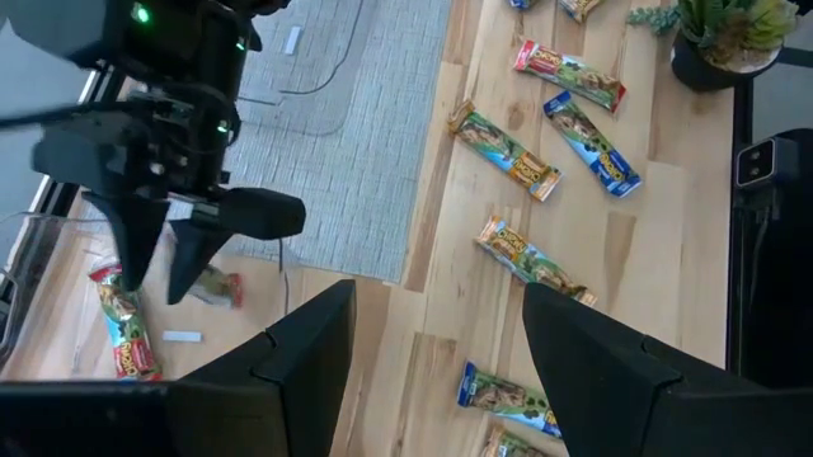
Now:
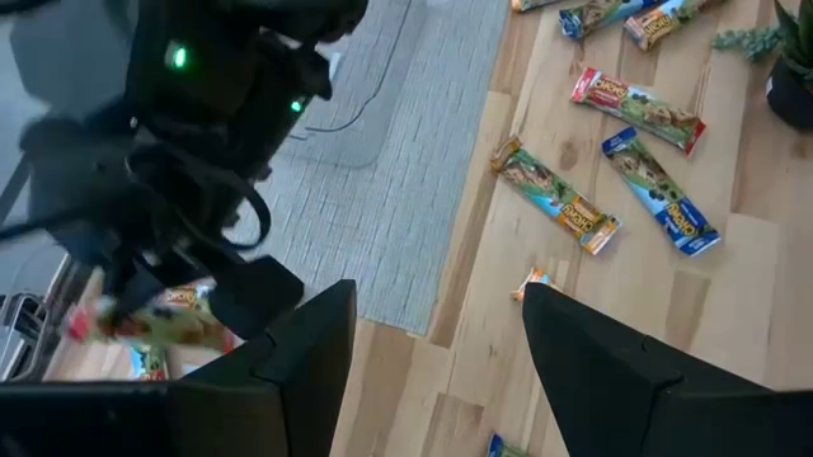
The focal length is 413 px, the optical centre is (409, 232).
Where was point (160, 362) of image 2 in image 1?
[140, 330]
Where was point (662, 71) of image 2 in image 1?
[589, 42]
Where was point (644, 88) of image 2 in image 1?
[575, 57]
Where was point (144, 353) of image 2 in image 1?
[123, 322]
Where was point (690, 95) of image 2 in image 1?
[612, 63]
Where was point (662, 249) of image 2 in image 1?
[597, 193]
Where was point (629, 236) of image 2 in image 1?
[570, 184]
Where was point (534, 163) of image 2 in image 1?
[486, 124]
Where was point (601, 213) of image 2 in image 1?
[546, 165]
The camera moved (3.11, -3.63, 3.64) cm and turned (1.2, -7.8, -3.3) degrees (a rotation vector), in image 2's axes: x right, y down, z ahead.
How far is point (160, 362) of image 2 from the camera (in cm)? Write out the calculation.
Same point in image 1: (140, 330)
Lens distortion: small
Corrected for the turn = (140, 330) rotated by (-1.2, 7.8, 3.3) degrees = (208, 318)
Disparity in x = 208 - 160 = 48 px
Pixels from centre = 208 - 409 = -201 px
Depth = (focal length * move right - pixels from centre * move ahead) / disparity = (413 * 3.11 - (-201) * 3.64) / 48 = (1284.43 - (-731.64)) / 48 = 2016.07 / 48 = 42.0 cm
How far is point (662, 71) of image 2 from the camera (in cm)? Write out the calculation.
Same point in image 1: (589, 42)
Lens distortion: small
Corrected for the turn = (589, 42) rotated by (-1.2, 7.8, 3.3) degrees = (670, 52)
Disparity in y = 52 - 71 = -19 px
Pixels from centre = 52 - 232 = -180 px
Depth = (focal length * move down - pixels from centre * move ahead) / disparity = (413 * (-3.63) - (-180) * 3.64) / (-19) = (-1499.19 - (-655.2)) / (-19) = -843.99 / (-19) = 44.4 cm
